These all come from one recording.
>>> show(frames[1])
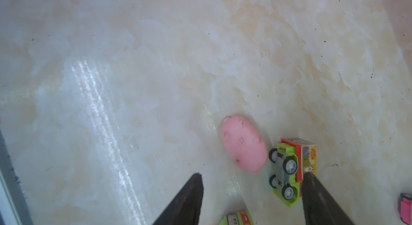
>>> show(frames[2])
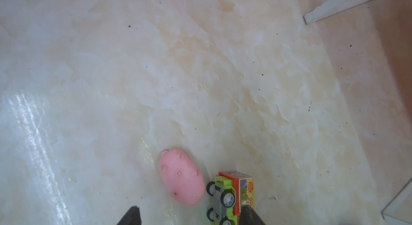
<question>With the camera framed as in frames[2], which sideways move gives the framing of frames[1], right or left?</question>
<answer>Left.</answer>
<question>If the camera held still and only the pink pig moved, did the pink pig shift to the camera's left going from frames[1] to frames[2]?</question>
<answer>Yes.</answer>
